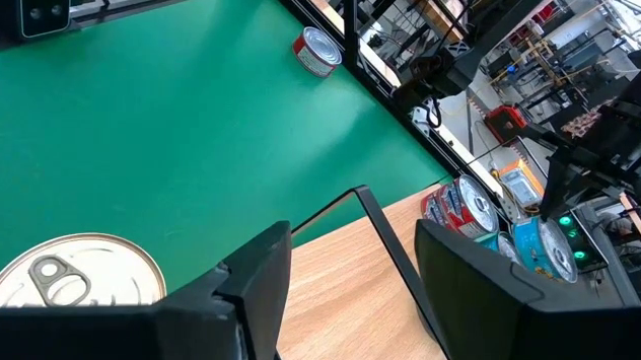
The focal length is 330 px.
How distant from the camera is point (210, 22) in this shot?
45.9 cm

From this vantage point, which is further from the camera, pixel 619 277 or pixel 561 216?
pixel 619 277

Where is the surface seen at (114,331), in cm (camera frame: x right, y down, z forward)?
(-2.3, 1.7, 3.6)

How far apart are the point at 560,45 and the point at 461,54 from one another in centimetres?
447.6

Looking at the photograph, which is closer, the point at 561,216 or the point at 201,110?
the point at 201,110

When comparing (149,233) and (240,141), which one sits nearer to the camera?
(149,233)

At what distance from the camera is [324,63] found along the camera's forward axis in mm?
549

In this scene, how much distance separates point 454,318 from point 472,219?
37.3cm

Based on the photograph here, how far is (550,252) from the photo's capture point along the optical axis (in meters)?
0.408

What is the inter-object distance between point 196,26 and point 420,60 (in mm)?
411

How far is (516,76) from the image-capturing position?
4114 millimetres

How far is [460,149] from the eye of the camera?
0.821 metres

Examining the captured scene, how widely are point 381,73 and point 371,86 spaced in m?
0.059

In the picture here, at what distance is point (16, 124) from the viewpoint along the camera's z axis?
9.64 inches

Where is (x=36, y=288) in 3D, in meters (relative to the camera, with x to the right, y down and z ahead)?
(-0.152, 0.058, 0.174)

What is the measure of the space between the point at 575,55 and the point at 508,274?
5016 millimetres

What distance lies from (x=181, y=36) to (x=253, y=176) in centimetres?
20.5

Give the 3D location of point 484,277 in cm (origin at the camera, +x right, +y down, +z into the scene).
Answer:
(3.4, 2.0, 6.9)

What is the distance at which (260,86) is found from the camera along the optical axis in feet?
1.500

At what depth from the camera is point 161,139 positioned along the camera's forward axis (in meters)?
0.317

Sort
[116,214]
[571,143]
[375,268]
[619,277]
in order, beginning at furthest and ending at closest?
[619,277] → [571,143] → [375,268] → [116,214]

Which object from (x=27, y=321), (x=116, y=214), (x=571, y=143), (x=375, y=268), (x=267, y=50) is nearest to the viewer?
(x=27, y=321)

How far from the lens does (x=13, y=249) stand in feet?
0.681
